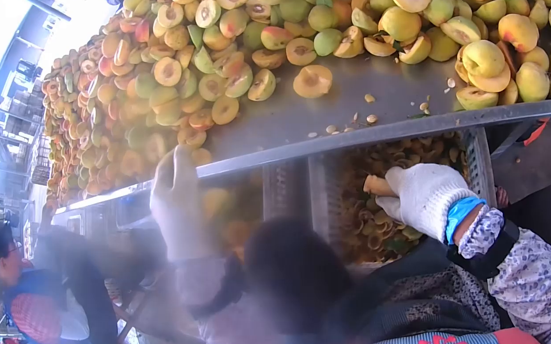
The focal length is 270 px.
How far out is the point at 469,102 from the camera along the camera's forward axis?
27.6cm

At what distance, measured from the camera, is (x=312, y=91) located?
407 millimetres

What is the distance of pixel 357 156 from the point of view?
618 millimetres

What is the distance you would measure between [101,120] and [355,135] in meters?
0.660

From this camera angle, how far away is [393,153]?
0.593 metres

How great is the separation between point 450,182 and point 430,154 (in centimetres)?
33.1

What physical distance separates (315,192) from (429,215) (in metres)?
0.298

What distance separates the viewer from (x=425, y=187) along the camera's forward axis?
0.880ft

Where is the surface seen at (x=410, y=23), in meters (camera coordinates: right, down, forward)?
(0.180, -0.216, 0.308)

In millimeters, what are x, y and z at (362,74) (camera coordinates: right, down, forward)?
(140, -165, 417)

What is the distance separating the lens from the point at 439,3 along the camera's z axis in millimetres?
269

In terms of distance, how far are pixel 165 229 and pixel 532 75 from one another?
49.0cm

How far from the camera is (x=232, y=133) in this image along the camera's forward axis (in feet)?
1.657

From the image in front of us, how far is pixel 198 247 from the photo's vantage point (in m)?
0.295

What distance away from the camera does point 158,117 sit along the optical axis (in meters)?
0.510

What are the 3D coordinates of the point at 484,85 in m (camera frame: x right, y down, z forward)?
(0.260, -0.117, 0.258)

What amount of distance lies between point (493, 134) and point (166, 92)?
0.746m
